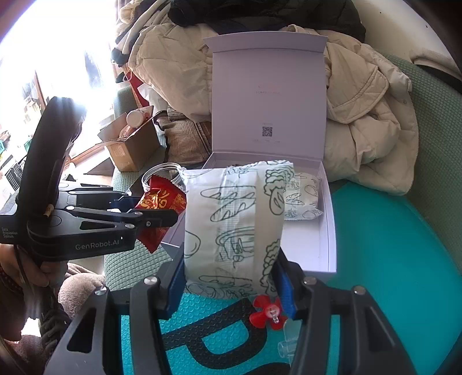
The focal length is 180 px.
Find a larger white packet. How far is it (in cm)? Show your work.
Pixel: (234, 206)
Edge pixels: (185, 231), (282, 228)
Apparent span = √((282 − 185)² + (231 − 228)²) = 97 px
Physical span ≈ 5.2 cm
Distance from the camera = focal length × physical span / apparent span = 180 × 5.2 / 97 = 9.6 cm
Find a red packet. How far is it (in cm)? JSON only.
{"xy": [164, 196], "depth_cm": 18.0}
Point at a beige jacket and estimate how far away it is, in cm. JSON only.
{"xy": [371, 148], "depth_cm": 24.4}
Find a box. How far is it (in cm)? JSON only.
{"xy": [268, 95], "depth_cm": 28.3}
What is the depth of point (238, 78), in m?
0.285
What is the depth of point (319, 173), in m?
0.304
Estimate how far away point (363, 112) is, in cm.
26.0
